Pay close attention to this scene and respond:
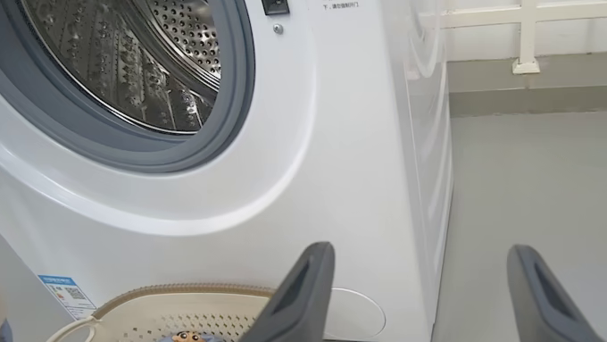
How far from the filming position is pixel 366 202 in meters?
0.45

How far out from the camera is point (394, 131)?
396 mm

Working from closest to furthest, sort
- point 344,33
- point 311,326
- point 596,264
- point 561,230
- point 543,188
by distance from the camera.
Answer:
point 311,326, point 344,33, point 596,264, point 561,230, point 543,188

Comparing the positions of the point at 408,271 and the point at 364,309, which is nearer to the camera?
the point at 408,271

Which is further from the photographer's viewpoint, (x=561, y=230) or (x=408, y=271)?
(x=561, y=230)

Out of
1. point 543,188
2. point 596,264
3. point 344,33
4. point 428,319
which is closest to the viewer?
point 344,33

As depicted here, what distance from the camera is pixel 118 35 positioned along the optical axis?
0.68 meters

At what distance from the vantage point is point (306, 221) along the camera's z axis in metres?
0.49

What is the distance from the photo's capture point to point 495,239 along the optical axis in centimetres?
70.3

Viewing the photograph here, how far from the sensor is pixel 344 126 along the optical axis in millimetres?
410

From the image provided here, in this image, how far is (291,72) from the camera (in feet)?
1.38

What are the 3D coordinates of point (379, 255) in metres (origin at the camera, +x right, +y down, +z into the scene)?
(0.086, 0.096, 0.488)

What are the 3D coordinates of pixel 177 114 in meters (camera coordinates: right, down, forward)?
(-0.163, -0.075, 0.644)

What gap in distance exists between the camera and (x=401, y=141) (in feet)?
1.32

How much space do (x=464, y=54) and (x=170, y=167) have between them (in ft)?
3.12

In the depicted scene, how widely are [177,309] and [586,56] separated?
120.0 cm

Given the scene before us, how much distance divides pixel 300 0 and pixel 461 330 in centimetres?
47.1

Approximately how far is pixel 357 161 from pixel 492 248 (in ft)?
1.30

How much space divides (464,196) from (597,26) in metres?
0.70

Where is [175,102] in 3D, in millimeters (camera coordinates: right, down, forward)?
(-168, -93, 652)

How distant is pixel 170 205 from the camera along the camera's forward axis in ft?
1.89

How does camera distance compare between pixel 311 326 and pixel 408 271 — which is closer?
pixel 311 326

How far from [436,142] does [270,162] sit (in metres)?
0.24
